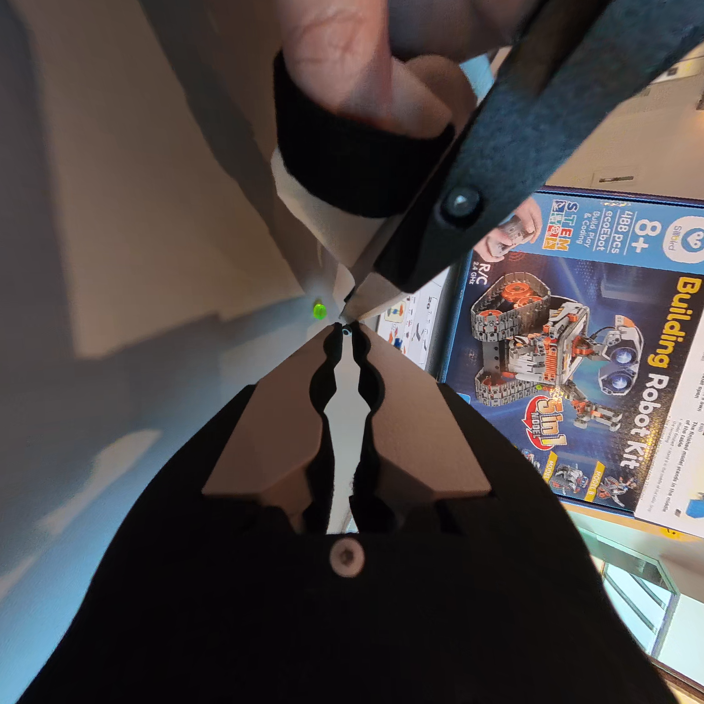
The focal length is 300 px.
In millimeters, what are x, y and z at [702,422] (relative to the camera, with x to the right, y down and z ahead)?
(422, 85, 356)

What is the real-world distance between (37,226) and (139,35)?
58 mm

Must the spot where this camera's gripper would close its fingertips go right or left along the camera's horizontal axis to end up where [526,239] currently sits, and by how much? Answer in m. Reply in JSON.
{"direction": "right", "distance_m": 0.180}

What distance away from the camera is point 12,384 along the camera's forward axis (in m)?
0.074

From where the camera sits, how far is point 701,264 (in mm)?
280

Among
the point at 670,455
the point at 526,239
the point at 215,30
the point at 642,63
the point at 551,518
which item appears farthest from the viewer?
the point at 670,455

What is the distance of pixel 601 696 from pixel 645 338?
372mm

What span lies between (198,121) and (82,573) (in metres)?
0.151

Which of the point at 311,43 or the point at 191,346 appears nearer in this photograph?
the point at 311,43

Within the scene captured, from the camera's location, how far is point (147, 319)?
0.096m

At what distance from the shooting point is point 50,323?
0.253 feet

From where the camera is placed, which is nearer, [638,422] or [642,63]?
[642,63]

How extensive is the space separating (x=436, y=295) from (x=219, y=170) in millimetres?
245

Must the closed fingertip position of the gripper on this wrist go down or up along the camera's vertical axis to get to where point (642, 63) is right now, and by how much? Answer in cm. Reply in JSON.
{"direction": "up", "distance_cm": 2.2}

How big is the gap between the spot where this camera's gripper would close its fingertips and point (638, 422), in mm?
346

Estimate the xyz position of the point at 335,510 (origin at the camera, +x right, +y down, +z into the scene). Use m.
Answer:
(-0.013, 0.124, 0.232)

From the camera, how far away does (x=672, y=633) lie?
288.0cm

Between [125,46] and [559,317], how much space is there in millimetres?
360

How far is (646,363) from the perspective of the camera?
29.7 cm

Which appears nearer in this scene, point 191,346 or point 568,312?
point 191,346

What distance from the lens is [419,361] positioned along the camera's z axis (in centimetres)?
31.2

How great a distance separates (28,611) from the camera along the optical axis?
0.282 ft

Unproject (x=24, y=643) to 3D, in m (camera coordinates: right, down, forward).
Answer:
(-0.097, 0.086, 0.087)

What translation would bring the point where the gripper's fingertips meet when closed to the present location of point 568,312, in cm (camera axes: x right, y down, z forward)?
(22.4, -2.7, 15.1)

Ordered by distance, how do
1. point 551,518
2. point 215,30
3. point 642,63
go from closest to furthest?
point 642,63 → point 551,518 → point 215,30

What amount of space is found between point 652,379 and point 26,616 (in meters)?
0.454

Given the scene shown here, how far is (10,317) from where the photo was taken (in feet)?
0.234
